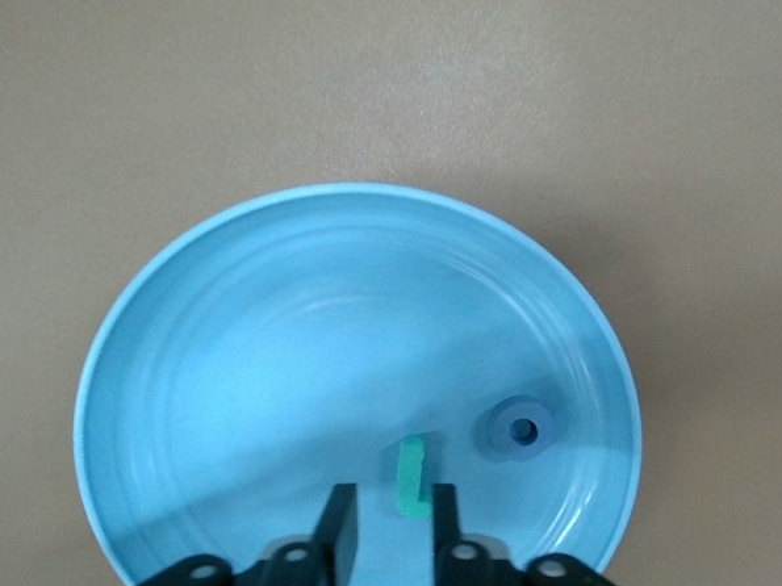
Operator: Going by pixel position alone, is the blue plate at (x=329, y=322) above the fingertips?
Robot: yes
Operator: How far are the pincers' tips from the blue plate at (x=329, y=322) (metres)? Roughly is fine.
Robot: 0.07 metres
